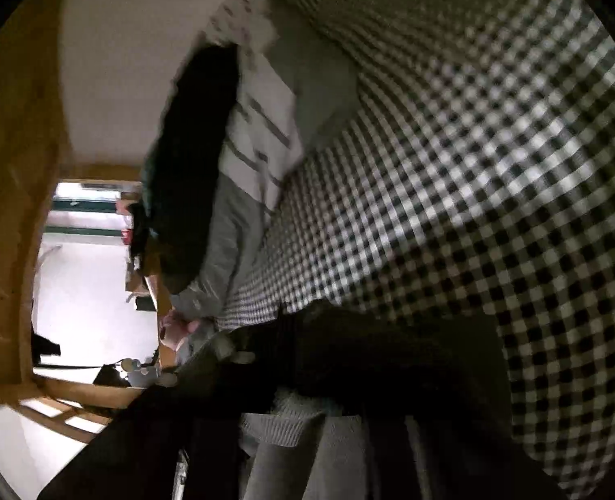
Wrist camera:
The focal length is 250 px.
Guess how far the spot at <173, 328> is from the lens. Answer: 87.3 cm
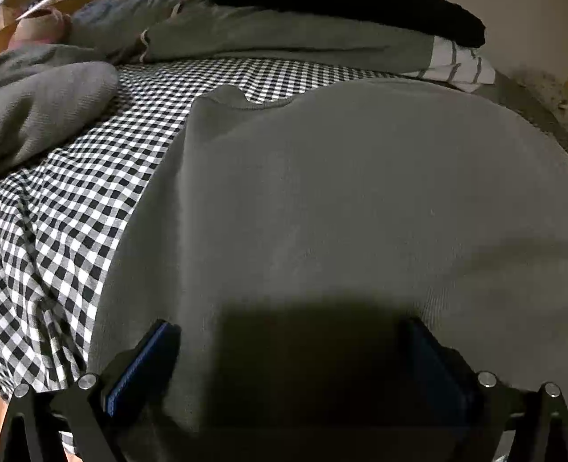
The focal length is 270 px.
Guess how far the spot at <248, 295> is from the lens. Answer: 11.0 cm
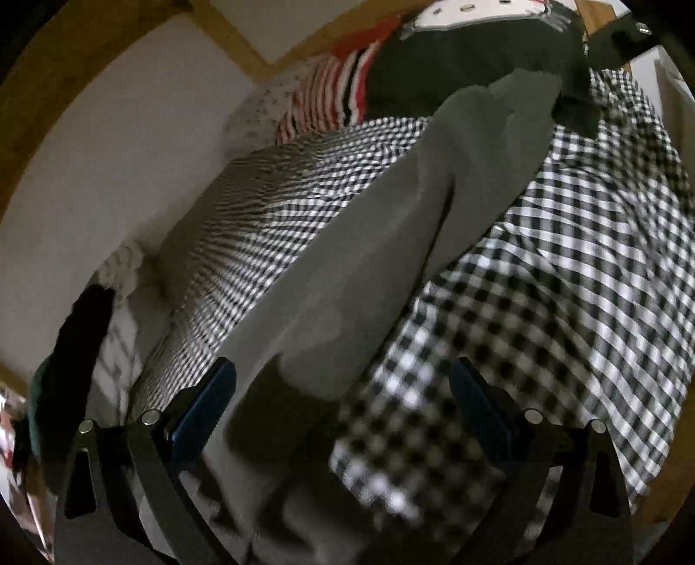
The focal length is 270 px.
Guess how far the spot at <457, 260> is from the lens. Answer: 15.6 cm
